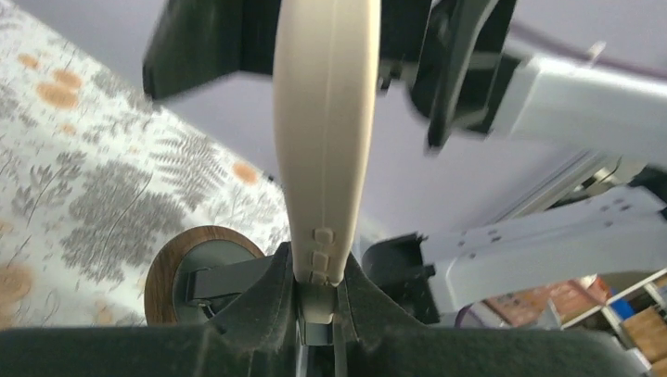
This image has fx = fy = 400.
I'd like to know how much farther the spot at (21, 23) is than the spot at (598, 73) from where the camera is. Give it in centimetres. The extra depth of the spot at (21, 23) over the spot at (598, 73) is 19.8 cm.
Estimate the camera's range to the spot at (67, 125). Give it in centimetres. Measured from the camera, the spot at (67, 125) is 40.6 cm away.
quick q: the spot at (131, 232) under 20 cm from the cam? no
